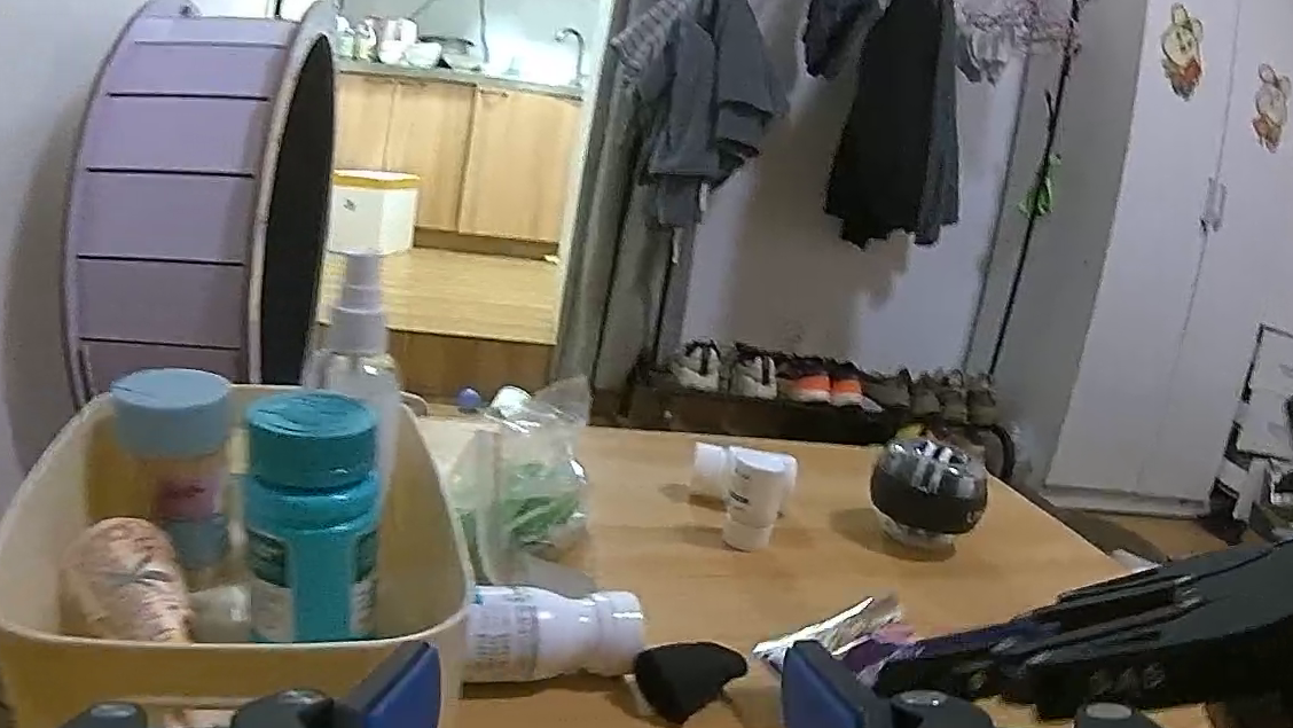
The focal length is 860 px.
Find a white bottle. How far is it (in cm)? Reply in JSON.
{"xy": [549, 629], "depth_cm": 29.5}
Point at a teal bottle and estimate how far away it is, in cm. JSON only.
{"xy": [311, 518], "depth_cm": 25.7}
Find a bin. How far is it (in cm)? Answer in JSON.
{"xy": [211, 675], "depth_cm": 17.8}
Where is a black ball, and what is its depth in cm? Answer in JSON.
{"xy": [930, 490], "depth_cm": 45.9}
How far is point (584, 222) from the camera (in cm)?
212.5
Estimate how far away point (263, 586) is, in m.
0.264
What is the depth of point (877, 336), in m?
2.369
